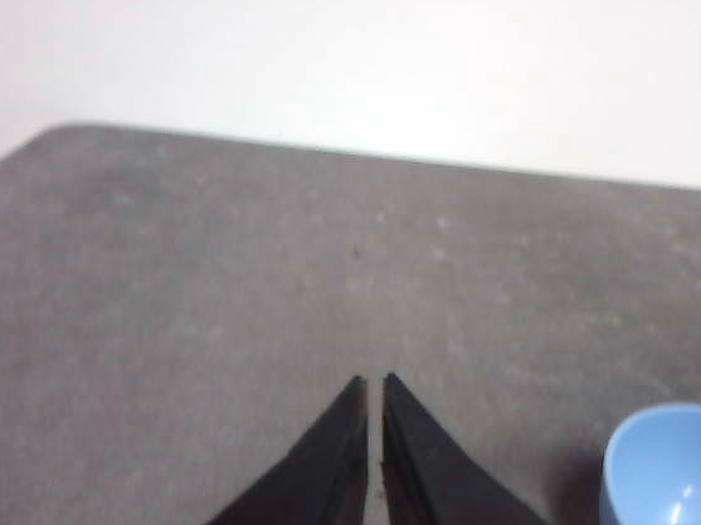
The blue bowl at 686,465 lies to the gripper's right.
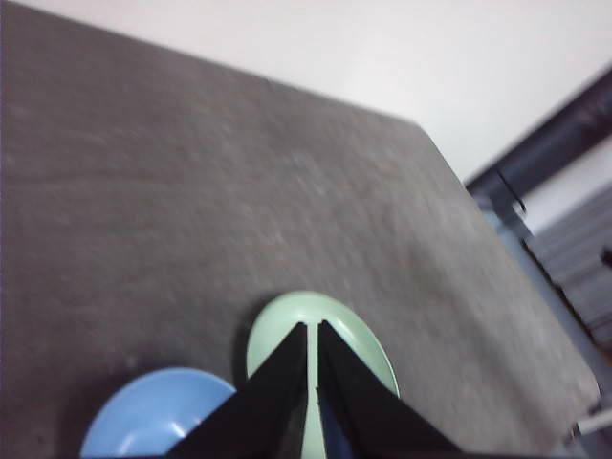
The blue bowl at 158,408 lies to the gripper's left.
